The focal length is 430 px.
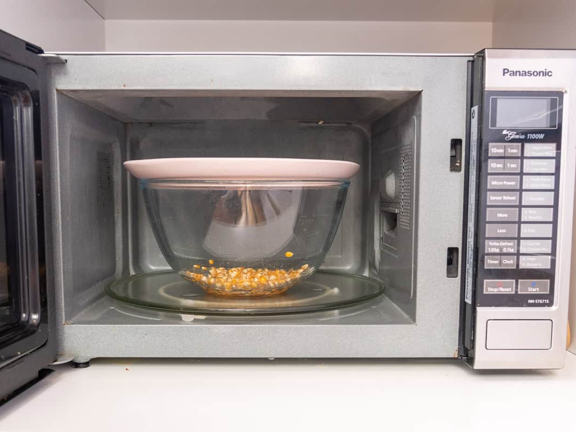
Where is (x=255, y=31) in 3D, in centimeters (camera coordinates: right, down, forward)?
(-7, -41, 94)

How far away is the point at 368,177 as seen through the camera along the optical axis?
32.3 inches

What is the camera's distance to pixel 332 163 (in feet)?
1.86

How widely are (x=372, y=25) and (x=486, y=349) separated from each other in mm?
721

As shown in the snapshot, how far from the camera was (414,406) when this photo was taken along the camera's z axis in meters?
0.46

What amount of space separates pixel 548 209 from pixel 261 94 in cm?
38

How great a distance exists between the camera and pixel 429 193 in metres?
0.53

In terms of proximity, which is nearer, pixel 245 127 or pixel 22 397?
pixel 22 397

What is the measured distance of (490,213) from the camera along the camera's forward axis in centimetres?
51

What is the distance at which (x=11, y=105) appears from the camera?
0.48 m

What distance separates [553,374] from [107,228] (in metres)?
0.70

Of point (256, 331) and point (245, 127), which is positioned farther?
point (245, 127)

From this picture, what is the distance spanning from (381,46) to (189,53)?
556mm

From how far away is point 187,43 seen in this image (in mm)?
936

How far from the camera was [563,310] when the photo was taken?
0.51 meters

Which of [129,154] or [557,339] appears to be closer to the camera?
[557,339]

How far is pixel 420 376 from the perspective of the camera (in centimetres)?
53

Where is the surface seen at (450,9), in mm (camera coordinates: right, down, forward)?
(333, -423, 876)

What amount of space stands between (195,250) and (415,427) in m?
0.38

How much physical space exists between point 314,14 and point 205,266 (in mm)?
596

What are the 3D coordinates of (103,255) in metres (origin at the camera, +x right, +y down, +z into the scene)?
(-0.31, 0.07, 0.70)
